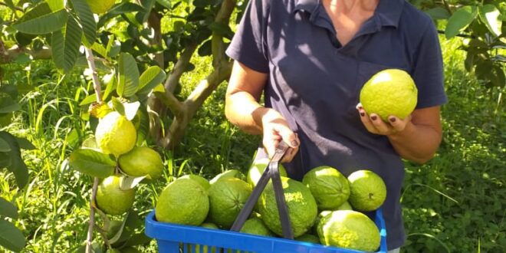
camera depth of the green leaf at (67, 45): 2.21 metres
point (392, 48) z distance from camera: 2.64 metres
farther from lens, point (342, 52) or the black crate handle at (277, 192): Point (342, 52)
